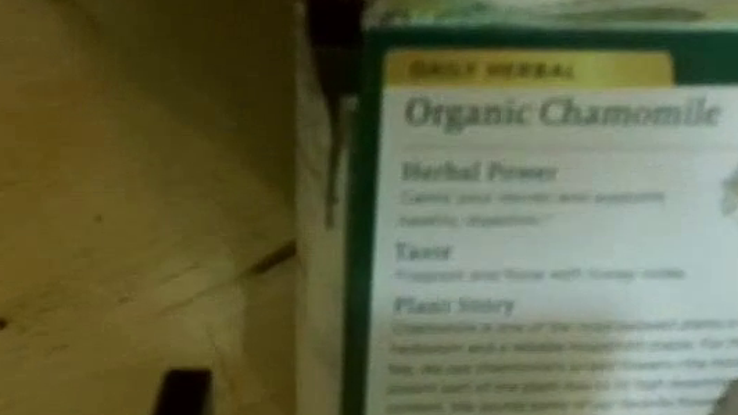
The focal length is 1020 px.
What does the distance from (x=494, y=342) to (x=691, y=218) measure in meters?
0.03

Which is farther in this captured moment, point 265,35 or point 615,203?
point 265,35

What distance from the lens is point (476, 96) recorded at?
144mm

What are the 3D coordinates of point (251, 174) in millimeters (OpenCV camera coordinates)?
(-25, -7, 213)

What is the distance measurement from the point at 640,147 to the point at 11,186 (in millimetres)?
125

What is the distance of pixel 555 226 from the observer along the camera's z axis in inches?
6.02

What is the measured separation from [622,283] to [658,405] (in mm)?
24

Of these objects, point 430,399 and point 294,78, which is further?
point 294,78

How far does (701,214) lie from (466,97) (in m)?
0.04

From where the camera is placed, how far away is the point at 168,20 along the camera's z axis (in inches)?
7.87

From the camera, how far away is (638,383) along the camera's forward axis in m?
0.16

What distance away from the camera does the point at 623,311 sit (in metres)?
0.16

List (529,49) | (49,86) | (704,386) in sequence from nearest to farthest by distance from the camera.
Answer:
1. (529,49)
2. (704,386)
3. (49,86)

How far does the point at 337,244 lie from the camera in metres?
0.15

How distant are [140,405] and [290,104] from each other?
78mm

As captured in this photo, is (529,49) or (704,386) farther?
(704,386)

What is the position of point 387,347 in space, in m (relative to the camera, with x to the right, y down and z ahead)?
(0.003, 0.022, 0.156)

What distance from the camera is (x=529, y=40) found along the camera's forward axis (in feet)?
0.47

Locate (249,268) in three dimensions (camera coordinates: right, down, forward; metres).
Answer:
(-0.026, 0.013, 0.221)

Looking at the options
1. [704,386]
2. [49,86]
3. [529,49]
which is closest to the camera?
[529,49]

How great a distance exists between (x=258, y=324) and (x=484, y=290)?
0.08 metres

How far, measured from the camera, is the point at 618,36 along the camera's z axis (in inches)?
5.71

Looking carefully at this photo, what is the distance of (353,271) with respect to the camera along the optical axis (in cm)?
15.1
